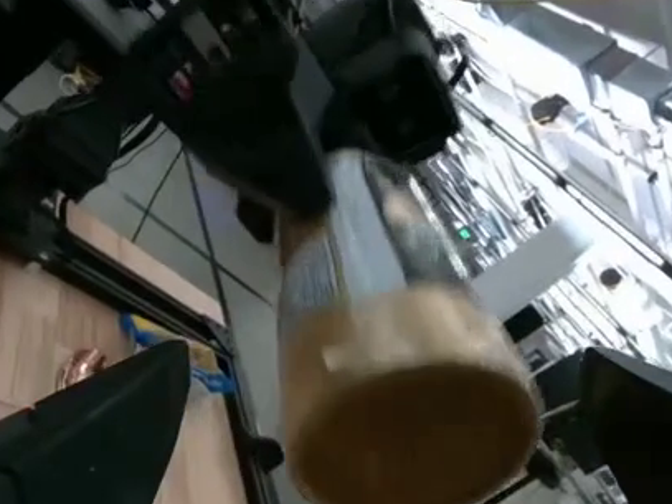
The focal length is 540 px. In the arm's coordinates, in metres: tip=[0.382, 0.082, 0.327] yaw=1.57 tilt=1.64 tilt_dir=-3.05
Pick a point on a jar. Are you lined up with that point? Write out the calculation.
Jar: pixel (398, 389)
Spot straight below the gripper: below the picture
Error right in the picture ≈ 0.009 m
Error up in the picture ≈ 0.007 m
Picture right, in the arm's axes = (cos(yaw), sin(yaw)) = (cos(1.57), sin(1.57)) = (0.001, 1.000)
Picture up, in the arm's axes = (-sin(yaw), cos(yaw)) = (-1.000, 0.001)
Move = error right * picture right + error up * picture up = 0.009 * (0.001, 1.000) + 0.007 * (-1.000, 0.001) = (-0.007, 0.009) m
Target = tip + move = (0.382, 0.082) + (-0.007, 0.009) = (0.375, 0.091) m
Length of the move = sqrt((-0.007)^2 + 0.009^2) = 0.011 m
Lined up (within 0.02 m)? 0.011 < 0.02, so yes
